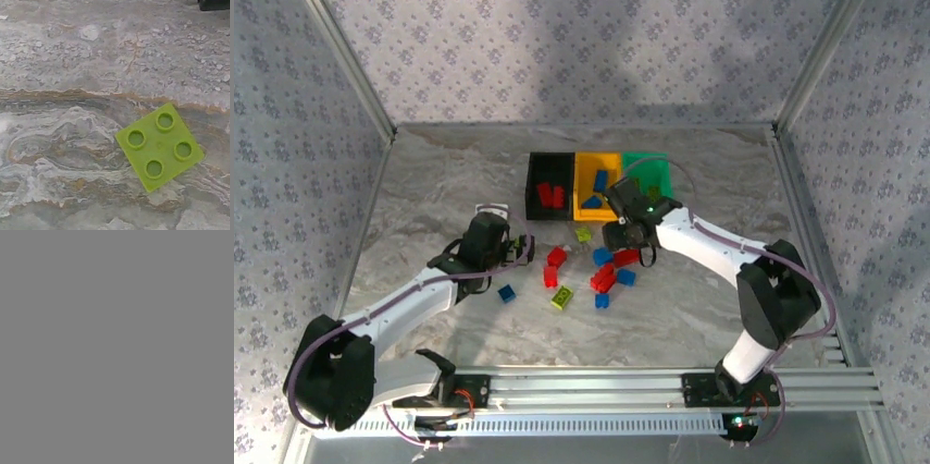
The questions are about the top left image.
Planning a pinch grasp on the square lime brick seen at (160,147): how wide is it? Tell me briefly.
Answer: Maybe 3 centimetres.
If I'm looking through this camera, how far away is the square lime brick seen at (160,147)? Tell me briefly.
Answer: Looks like 17 centimetres.
